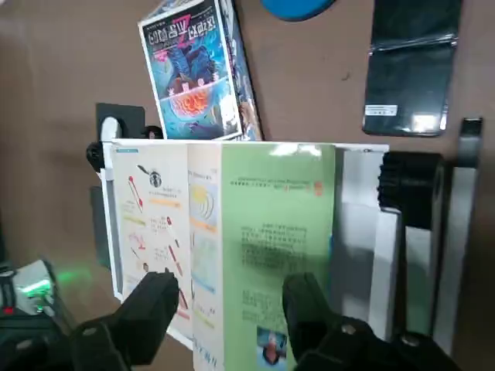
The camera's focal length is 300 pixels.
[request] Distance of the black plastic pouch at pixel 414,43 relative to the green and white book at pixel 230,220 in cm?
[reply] Approximately 23.7 cm.
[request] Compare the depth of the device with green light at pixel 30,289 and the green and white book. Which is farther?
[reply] It's the device with green light.
